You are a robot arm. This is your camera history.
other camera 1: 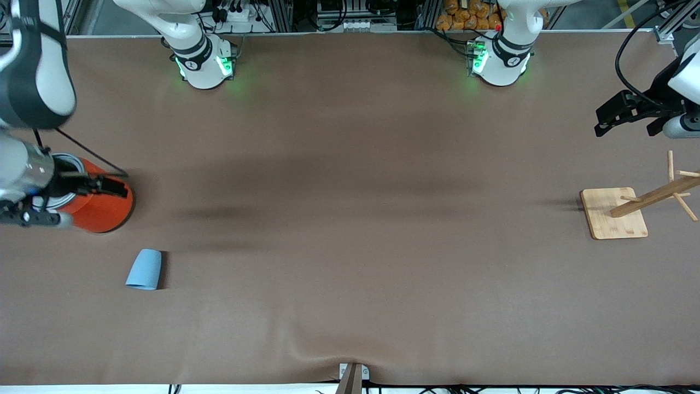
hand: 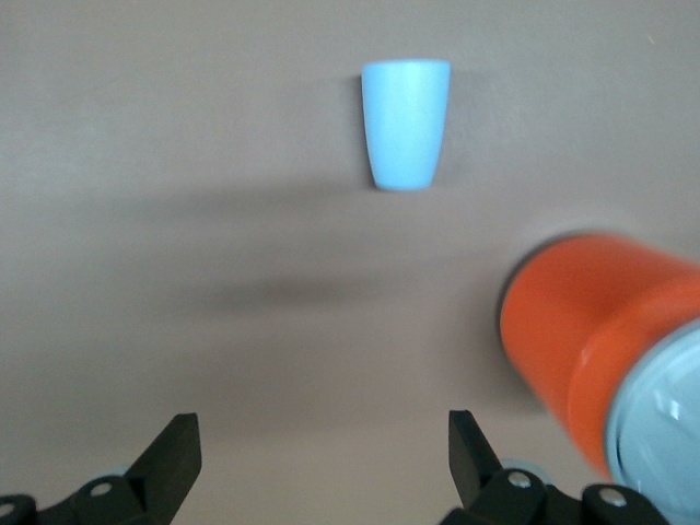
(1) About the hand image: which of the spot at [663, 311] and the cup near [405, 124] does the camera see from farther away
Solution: The cup near [405, 124].
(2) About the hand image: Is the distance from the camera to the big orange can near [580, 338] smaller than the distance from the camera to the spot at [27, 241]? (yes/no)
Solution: Yes.
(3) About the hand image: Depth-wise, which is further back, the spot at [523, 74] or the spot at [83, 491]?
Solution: The spot at [523, 74].
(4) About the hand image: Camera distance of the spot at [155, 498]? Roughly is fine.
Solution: 117 mm.
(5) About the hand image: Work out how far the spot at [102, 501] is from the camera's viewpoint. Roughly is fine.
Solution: 99 mm.
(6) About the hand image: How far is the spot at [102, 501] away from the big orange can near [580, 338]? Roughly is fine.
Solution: 308 mm.
